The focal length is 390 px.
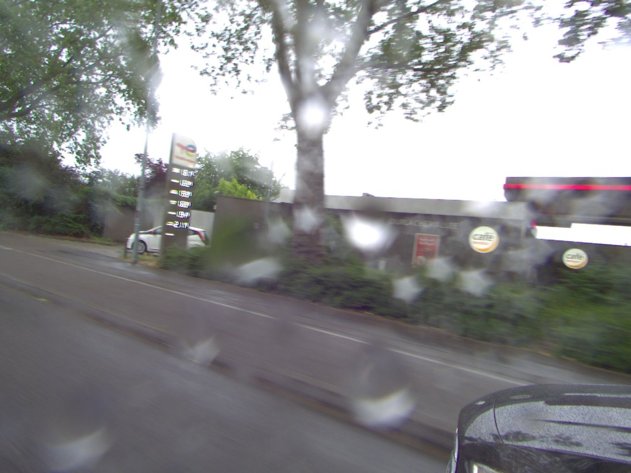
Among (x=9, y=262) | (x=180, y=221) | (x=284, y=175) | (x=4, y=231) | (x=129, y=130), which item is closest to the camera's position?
(x=9, y=262)

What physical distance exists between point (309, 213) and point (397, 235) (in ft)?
41.2

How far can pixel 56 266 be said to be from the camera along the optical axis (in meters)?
9.93

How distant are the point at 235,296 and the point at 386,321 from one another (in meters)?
3.31

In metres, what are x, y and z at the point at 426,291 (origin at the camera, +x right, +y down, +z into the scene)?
(2.25, 1.08, 7.89)

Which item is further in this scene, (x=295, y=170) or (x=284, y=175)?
(x=284, y=175)

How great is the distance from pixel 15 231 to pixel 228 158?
23.8 meters

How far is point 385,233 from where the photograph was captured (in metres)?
22.5

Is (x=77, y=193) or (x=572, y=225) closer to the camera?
(x=77, y=193)

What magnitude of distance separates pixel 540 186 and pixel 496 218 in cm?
229

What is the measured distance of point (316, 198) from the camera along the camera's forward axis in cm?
1053

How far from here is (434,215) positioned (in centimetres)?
2087

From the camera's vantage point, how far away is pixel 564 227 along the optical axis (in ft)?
96.3

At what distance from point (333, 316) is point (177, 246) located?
19.8ft

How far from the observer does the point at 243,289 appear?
979 cm

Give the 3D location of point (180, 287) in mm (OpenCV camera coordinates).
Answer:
(-3163, 1140, 9041)

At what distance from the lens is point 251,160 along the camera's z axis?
145ft

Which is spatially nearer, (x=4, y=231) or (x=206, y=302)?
(x=206, y=302)

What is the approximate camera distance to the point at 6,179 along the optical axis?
67.9 ft

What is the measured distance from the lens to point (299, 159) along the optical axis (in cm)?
1060

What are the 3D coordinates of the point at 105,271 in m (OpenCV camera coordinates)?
(-5.46, 0.88, 10.04)

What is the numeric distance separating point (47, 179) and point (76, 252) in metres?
8.28

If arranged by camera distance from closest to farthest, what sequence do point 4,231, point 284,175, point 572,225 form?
1. point 4,231
2. point 572,225
3. point 284,175
